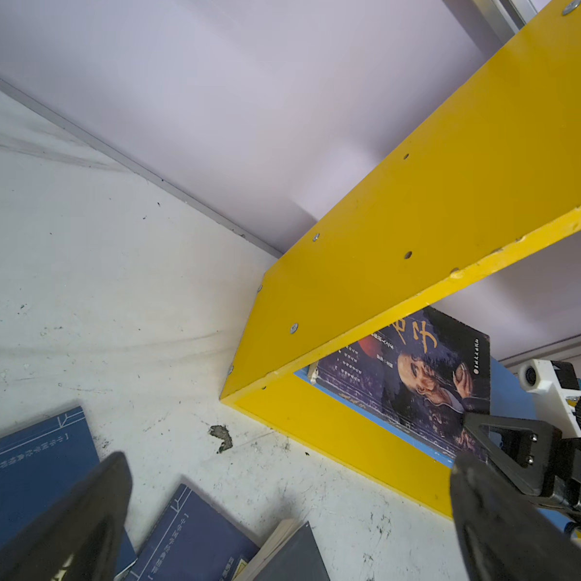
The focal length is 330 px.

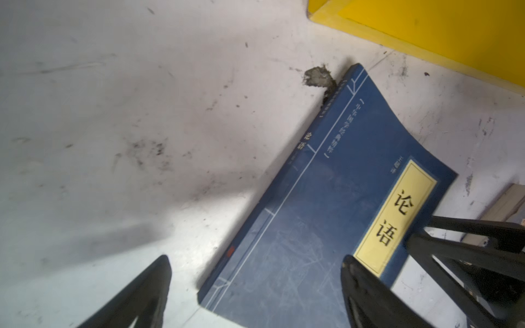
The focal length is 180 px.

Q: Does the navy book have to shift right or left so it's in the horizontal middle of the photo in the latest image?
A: Left.
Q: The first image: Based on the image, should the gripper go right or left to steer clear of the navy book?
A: Right.
